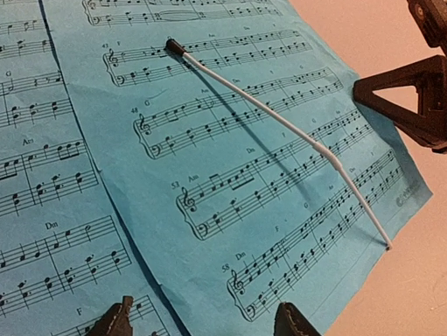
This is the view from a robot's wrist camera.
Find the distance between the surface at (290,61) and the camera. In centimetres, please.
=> Estimated at 21.8 centimetres.
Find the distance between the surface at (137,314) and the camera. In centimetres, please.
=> Estimated at 10.3 centimetres.
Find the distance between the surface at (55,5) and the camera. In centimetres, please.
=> Estimated at 12.7 centimetres.
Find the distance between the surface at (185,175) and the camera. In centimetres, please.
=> Estimated at 14.0 centimetres.
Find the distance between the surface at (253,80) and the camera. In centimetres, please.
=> Estimated at 18.8 centimetres.
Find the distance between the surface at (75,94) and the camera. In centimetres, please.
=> Estimated at 12.3 centimetres.
